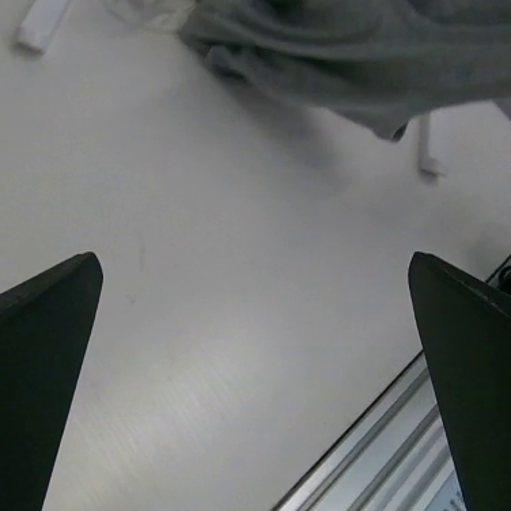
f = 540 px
the grey garment @ (x=378, y=21) from gripper fingertips - 39 centimeters.
